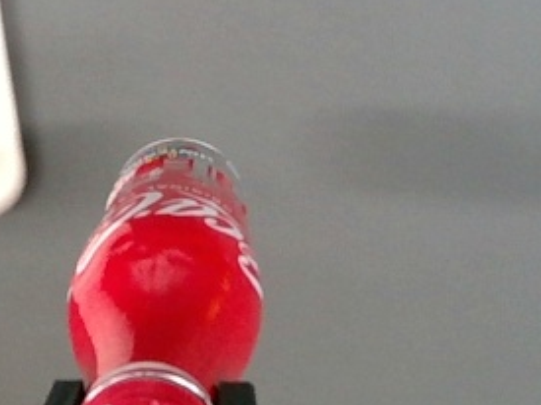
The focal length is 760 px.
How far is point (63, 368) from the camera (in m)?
0.525
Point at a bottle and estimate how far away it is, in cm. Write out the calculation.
Location: (164, 288)
Edges: (73, 348), (250, 350)
Span in the image = √((250 - 73)² + (350 - 348)²) = 177 px
Real span ≈ 3.8 cm
Depth = focal length × real span / span in the image = 760 × 3.8 / 177 = 16.3 cm
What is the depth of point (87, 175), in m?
0.476
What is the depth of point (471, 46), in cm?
44.1
